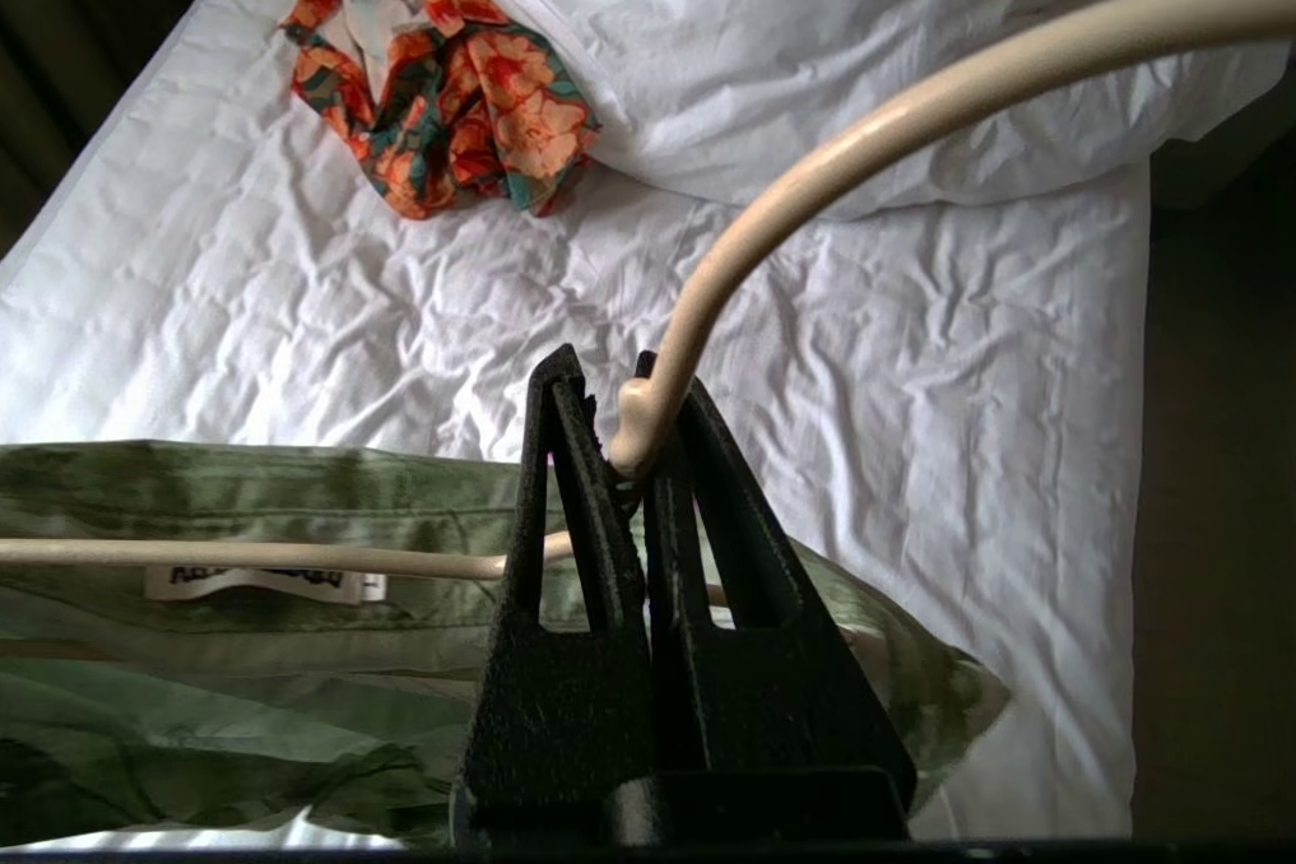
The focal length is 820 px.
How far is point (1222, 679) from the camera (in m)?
1.278
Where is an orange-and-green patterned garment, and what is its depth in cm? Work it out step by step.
Location: (440, 88)
Edge pixels: (350, 150), (508, 17)
Size in the image = √((508 − 350)² + (150 − 17)²) = 207 px
True size ≈ 22.5 cm
Depth = focal length × true size ÷ size in the image = 820 × 22.5 ÷ 207 = 89.1 cm
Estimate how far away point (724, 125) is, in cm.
81.8
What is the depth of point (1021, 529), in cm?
73.3
